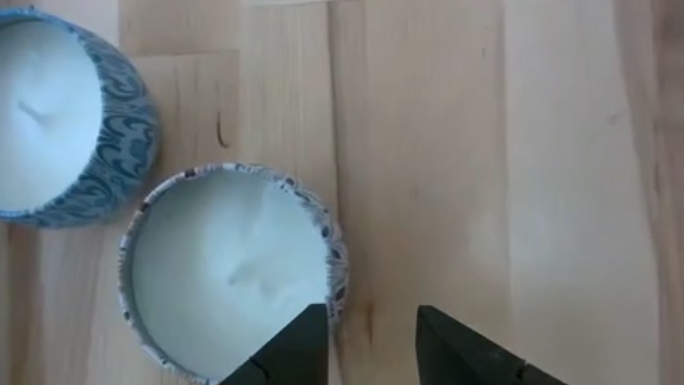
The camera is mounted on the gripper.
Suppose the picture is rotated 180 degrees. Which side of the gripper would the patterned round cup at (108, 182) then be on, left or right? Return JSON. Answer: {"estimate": "right"}
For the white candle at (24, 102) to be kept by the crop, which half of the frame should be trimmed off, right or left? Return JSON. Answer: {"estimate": "right"}
